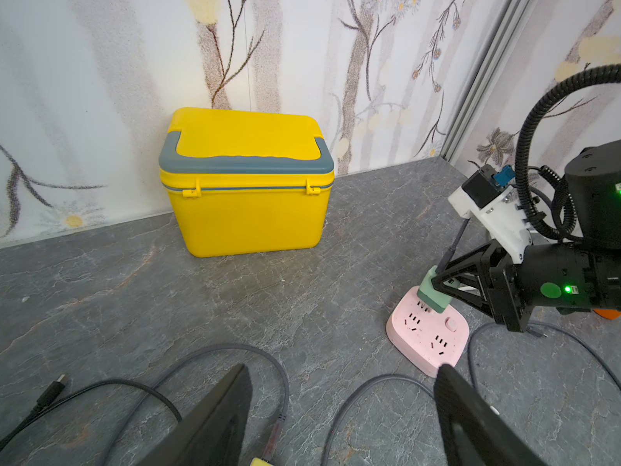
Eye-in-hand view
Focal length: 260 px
The distance between the lens and the surface at (69,29) is 13 in.
Measured from the camera, the surface at (52,289) is 14 in away.
Straight-line distance, the surface at (440,23) to the surface at (52,289): 31 in.
distance from the surface at (70,365) to the surface at (77,174) is roughly 10 in
Along the camera's viewing axis, the surface at (261,134) is 15 in out.
